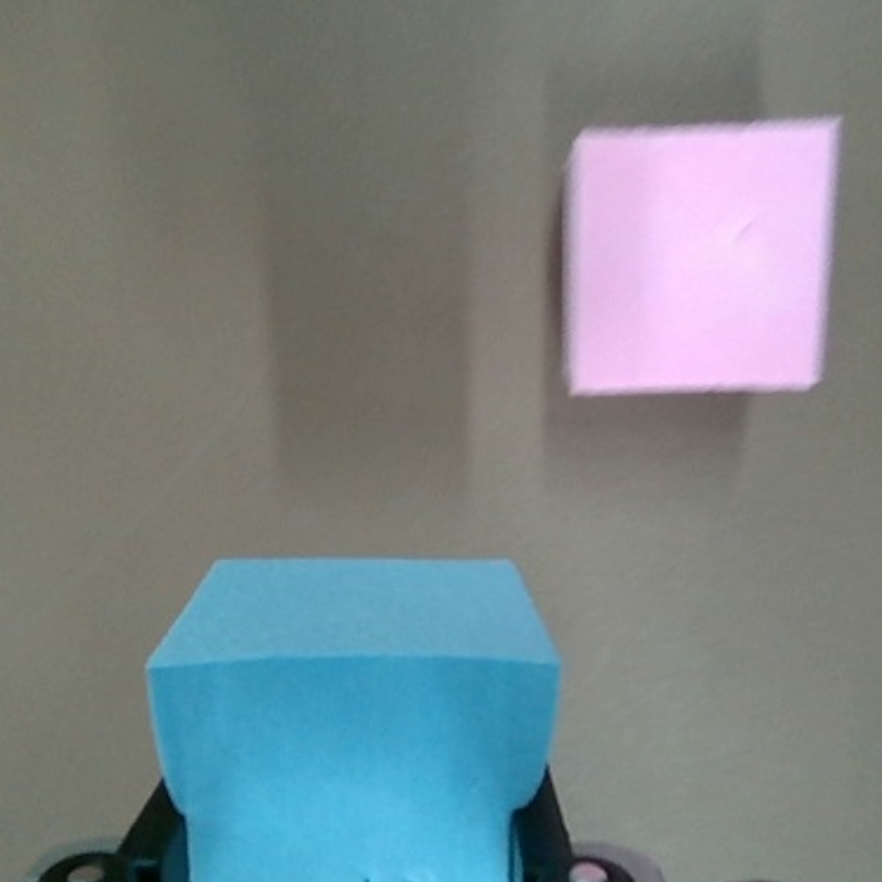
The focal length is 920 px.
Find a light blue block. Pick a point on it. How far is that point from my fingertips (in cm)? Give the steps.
Where the fingertips would meet: at (360, 831), depth ≈ 16.4 cm
Light blue block: at (354, 712), depth ≈ 12.8 cm
Ahead = object depth - fingertip depth = 12.8 - 16.4 = -3.6 cm
Right of the fingertips ≈ 0.2 cm
Down from the fingertips ≈ -3.0 cm
Straight-line distance = √(ahead² + right² + down²) = √((-3.6)² + 0.2² + (-3.0)²) = 4.7 cm
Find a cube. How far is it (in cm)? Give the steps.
Location: (698, 226)
Edges: (701, 126), (701, 390)
Size in the image = 390 - 126 = 264 px
Physical size ≈ 6.2 cm
Depth = focal length × physical size / size in the image = 920 × 6.2 / 264 = 21.6 cm
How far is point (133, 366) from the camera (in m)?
0.305
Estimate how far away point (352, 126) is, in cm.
28.2
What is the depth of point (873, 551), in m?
0.290
